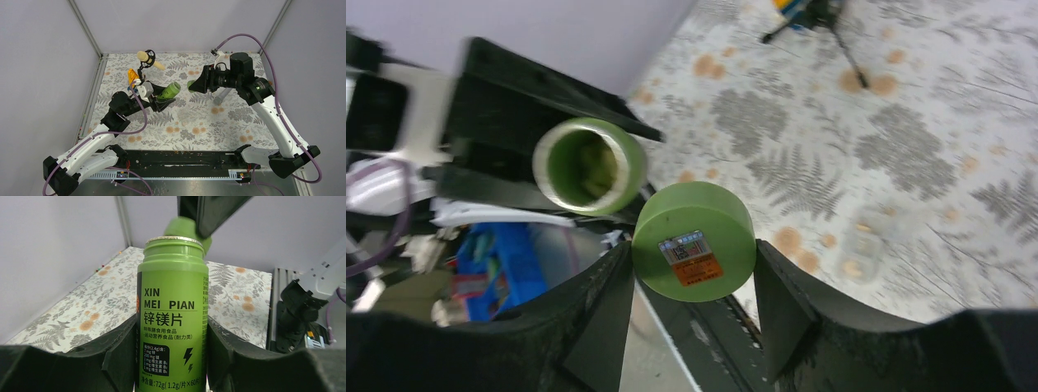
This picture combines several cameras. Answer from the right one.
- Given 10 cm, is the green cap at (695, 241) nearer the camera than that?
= Nope
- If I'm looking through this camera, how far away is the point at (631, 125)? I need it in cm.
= 21.8
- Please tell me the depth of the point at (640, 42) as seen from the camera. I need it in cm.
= 79.5
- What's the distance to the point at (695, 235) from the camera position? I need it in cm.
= 13.1
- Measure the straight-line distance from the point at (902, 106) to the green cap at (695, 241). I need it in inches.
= 16.6
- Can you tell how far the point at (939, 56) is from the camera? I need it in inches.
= 16.7
